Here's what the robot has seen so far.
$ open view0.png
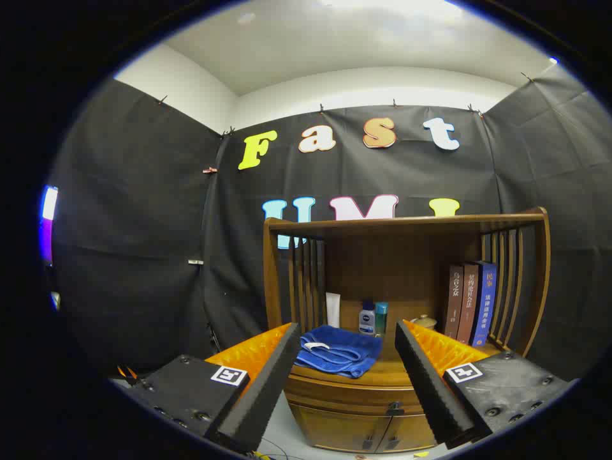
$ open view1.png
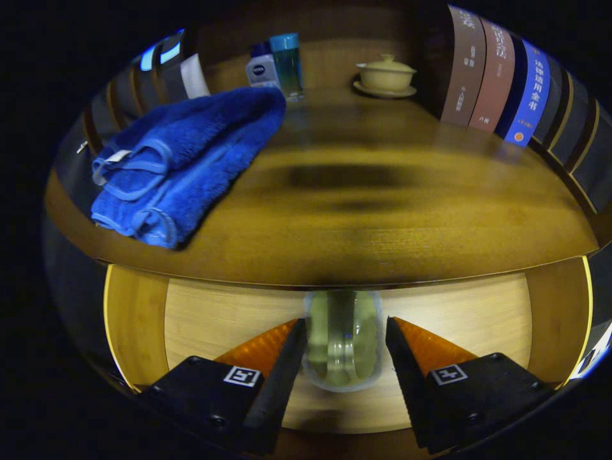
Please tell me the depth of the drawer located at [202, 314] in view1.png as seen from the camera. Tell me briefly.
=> Roughly 21.4 cm from the viewpoint.
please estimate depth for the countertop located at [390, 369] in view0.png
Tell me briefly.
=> About 34.4 cm.
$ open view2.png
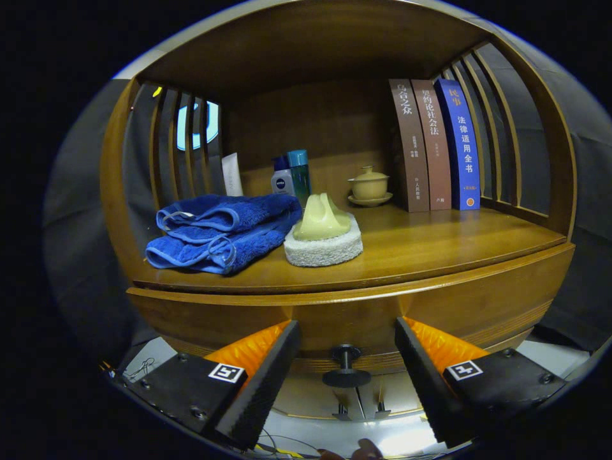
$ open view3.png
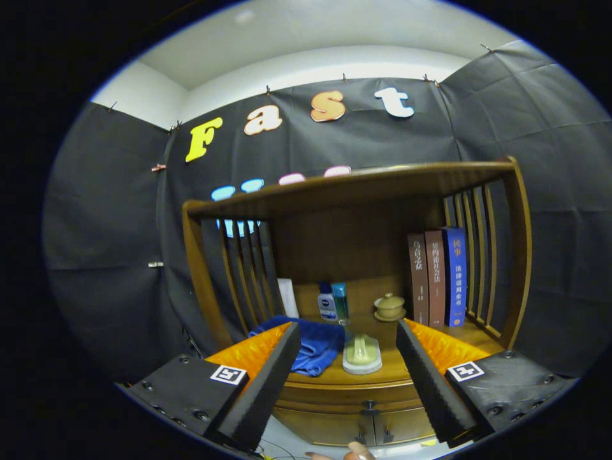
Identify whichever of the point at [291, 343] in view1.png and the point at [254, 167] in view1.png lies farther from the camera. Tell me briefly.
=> It's the point at [254, 167] in view1.png.
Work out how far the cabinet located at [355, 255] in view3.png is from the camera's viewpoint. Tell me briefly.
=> Roughly 58.6 cm from the viewpoint.
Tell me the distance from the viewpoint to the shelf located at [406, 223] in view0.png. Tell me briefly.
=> 31.6 cm, roughly.
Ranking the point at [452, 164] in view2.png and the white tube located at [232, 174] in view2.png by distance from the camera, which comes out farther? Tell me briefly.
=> It would be the white tube located at [232, 174] in view2.png.
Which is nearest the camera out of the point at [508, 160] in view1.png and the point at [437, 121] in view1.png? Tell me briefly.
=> The point at [508, 160] in view1.png is closest.
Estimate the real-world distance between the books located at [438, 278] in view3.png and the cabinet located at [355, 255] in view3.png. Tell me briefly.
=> Around 25.8 cm, point to point.
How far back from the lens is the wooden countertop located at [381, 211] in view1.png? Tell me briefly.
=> Roughly 11.0 cm from the viewpoint.
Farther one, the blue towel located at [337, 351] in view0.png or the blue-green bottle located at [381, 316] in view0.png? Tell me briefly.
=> Looks like the blue-green bottle.
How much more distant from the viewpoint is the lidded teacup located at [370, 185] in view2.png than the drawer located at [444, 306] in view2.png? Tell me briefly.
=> By about 24.5 cm.
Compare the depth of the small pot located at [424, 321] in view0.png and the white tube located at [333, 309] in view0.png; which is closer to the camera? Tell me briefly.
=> That's the small pot.
